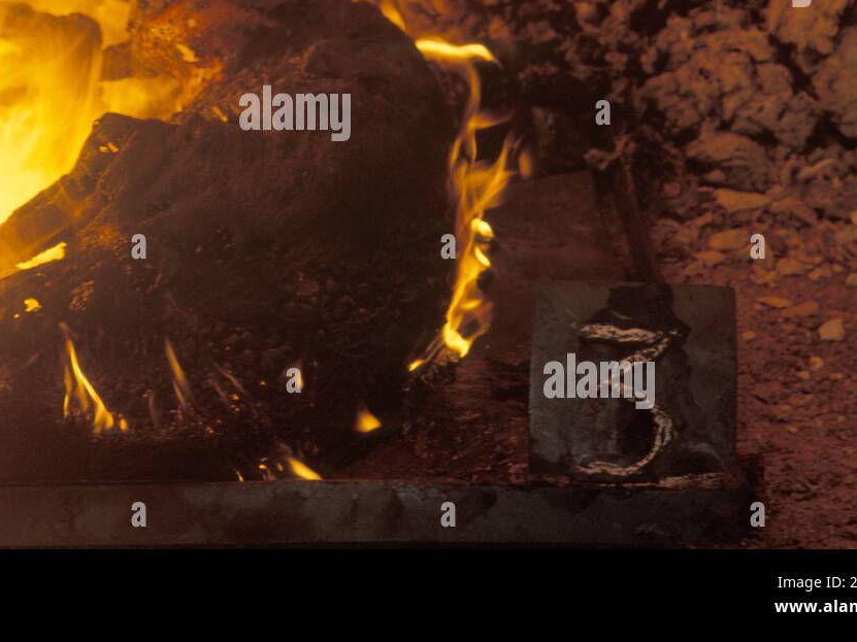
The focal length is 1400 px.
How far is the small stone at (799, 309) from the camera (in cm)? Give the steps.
Endpoints: (782, 314), (819, 306)
Actual size: about 12.6 cm
Size in pixels = sqrt((819 - 782)^2 + (314 - 306)^2) = 38 px
Depth = focal length * actual size / size in pixels = 1400 * 12.6 / 38 = 464.2 cm
